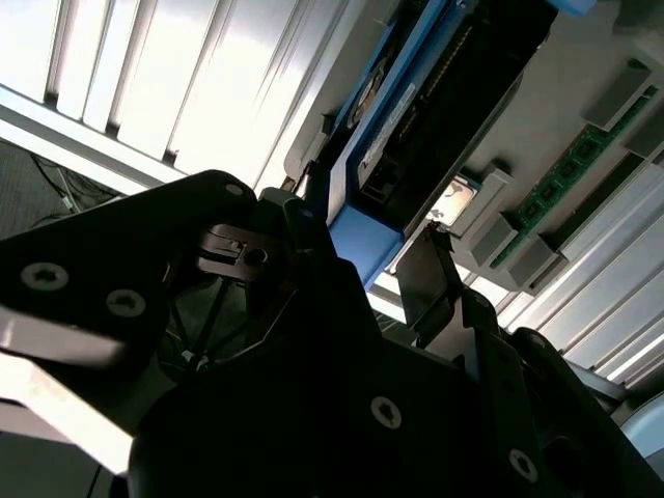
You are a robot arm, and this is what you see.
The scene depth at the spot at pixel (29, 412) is 2.6 inches.
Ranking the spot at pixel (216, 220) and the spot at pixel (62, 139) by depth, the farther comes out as the spot at pixel (62, 139).
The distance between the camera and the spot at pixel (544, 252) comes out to 11.2 inches.
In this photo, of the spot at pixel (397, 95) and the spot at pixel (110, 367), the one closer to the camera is the spot at pixel (110, 367).
